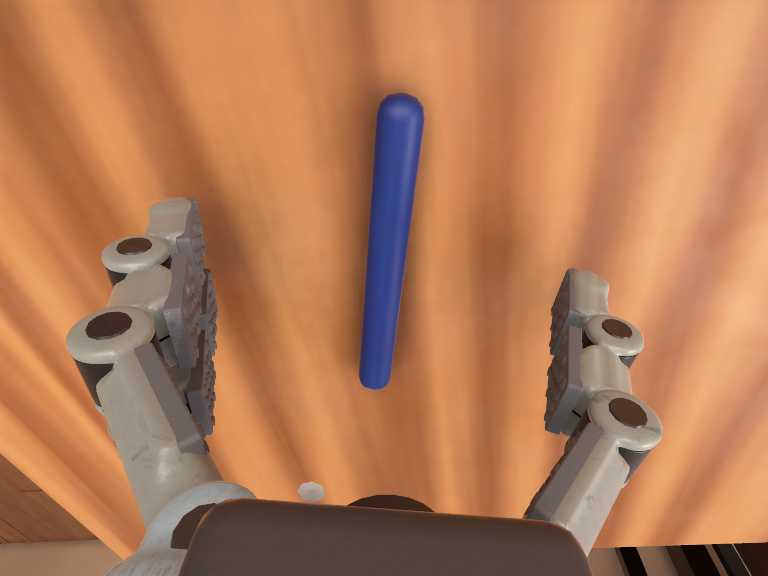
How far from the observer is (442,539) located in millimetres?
33

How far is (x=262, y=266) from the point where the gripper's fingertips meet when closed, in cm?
5.1

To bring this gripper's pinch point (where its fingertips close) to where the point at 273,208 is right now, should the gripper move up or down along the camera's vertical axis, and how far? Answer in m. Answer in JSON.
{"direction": "up", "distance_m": 0.023}

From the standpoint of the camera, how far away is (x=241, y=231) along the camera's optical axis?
15.5cm

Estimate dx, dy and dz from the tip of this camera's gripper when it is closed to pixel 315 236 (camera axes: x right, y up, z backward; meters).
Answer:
(-0.025, 0.014, -0.010)

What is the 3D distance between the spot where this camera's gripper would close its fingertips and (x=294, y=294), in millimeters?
45

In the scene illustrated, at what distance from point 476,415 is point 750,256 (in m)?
0.128

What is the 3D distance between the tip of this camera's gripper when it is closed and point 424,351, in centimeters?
5.5

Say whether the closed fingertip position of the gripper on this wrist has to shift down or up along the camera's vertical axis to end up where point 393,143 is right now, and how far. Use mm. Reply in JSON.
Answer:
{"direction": "up", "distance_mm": 36}

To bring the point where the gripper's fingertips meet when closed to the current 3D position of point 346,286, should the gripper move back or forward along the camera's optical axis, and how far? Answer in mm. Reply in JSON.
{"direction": "forward", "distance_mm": 22}

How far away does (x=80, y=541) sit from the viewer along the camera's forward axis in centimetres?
206.4

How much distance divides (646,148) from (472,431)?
0.491 ft

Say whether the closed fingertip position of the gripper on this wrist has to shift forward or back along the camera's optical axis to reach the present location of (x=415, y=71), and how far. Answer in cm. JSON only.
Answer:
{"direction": "back", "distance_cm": 2.3}

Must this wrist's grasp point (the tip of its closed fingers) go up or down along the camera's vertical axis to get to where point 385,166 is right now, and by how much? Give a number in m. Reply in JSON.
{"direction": "up", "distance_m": 0.031}

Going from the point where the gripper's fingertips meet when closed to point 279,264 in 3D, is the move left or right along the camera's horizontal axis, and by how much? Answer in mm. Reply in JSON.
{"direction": "left", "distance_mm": 40}

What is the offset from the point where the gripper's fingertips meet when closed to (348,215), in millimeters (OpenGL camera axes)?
(-13, 21, -4)

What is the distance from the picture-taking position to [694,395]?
19.7cm

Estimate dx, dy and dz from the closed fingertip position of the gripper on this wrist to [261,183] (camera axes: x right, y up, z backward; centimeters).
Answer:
(-4.2, 3.1, 0.1)

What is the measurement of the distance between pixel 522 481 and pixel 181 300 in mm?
223

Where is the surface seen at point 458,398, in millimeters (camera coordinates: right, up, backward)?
(36, -53, -204)
